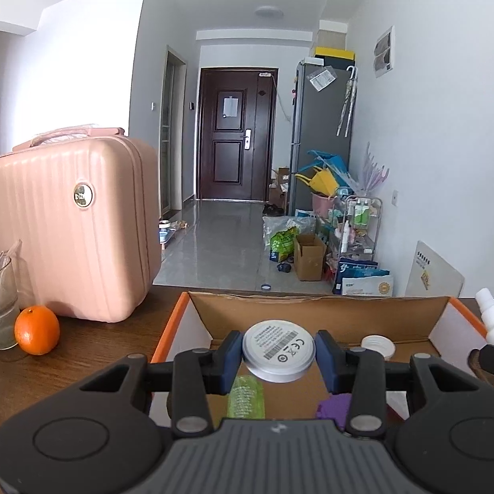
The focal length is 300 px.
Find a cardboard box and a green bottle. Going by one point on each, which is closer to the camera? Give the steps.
Cardboard box: pixel (309, 247), depth: about 212.6 cm
Green bottle: pixel (247, 391), depth: about 23.9 cm
Depths: 23.9 < 212.6
Answer: green bottle
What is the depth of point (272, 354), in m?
0.122
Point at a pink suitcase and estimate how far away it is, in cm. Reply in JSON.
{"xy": [79, 200], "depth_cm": 26.6}
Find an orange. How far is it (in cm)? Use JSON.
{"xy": [37, 328], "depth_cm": 25.3}
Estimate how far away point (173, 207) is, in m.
3.790
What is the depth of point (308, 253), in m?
2.138
